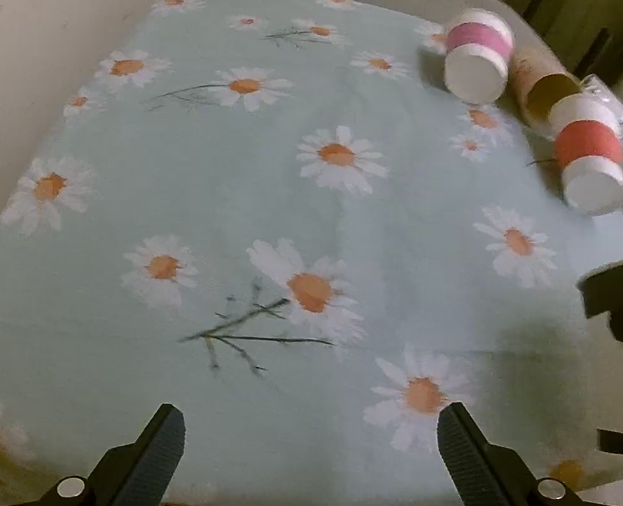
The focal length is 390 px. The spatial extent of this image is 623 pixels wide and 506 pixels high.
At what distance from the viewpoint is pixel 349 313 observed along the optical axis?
0.626 ft

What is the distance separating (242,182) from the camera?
0.225m

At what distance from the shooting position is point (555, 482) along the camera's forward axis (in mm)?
65

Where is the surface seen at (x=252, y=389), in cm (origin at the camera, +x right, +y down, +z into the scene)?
(-2.6, 5.9, 16.4)

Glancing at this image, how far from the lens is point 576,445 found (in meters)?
0.168

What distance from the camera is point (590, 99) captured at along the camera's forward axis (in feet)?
0.868

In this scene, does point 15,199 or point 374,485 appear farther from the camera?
point 15,199

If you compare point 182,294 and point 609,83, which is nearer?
point 182,294

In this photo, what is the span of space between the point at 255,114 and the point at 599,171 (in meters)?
0.258

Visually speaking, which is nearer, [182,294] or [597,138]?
[182,294]

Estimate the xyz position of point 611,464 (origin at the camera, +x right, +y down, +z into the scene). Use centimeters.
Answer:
(18.7, 12.2, 16.2)

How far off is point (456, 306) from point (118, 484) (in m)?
0.184

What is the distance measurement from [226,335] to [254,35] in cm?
29.1

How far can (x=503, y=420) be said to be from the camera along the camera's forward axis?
0.171 m

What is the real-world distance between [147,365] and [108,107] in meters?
0.198

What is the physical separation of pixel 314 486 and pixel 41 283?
170 mm

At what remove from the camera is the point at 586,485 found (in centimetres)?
15.7

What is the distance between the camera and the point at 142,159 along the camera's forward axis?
0.225 meters

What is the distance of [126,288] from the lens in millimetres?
179

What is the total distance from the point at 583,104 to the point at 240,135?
286 mm

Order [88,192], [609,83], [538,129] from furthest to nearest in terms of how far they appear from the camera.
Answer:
[609,83] > [538,129] > [88,192]

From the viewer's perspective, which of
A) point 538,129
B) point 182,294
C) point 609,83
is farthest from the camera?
point 609,83

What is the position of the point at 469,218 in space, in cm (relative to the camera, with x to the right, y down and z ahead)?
(10.2, -2.4, 24.2)
